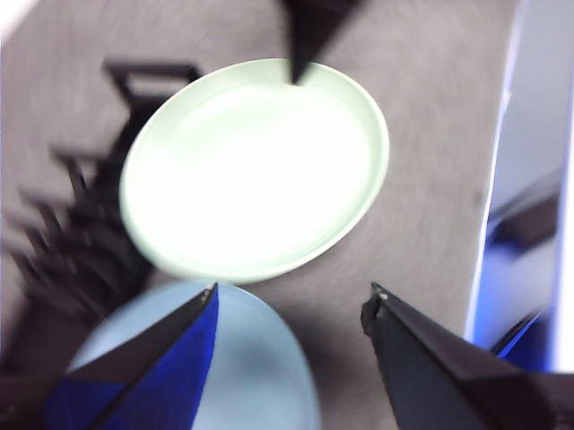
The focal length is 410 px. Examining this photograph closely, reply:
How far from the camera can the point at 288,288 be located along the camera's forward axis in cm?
32.6

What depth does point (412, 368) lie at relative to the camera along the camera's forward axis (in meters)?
0.10

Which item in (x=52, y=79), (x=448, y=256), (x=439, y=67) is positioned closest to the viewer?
(x=448, y=256)

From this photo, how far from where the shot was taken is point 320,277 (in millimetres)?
323

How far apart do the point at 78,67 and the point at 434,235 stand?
1.814 feet

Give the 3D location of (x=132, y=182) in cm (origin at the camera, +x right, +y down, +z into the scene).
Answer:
(-12.7, -2.6, 32.0)

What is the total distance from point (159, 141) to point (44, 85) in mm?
383

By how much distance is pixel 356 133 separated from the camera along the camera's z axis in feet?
1.17

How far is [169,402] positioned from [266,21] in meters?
0.51

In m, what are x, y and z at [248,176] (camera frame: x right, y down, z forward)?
(-0.038, -0.033, 0.341)

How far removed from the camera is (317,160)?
347 millimetres

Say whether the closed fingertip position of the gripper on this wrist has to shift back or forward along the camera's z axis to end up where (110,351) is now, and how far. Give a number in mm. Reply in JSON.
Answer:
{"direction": "back", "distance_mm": 44}

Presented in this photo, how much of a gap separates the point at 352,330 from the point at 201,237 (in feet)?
0.45

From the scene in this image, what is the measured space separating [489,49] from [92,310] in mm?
433

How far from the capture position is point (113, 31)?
610mm

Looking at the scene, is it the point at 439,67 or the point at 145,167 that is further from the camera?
the point at 439,67

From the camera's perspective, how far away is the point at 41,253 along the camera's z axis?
1.189ft

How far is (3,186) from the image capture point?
515mm

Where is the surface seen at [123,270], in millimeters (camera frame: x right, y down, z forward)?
(-144, 47, 346)

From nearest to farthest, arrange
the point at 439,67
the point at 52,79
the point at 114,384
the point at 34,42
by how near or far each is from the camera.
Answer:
the point at 114,384, the point at 439,67, the point at 52,79, the point at 34,42

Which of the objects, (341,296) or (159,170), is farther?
(159,170)

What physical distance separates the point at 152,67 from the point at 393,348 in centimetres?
36.1

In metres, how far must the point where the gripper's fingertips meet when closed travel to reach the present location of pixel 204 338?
0.03

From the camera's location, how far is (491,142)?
0.34 metres

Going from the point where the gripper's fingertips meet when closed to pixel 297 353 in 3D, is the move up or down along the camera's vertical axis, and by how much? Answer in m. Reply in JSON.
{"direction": "down", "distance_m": 0.072}

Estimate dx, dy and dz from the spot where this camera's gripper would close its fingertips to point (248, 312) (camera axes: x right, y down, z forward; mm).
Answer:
(-35, 47, 180)
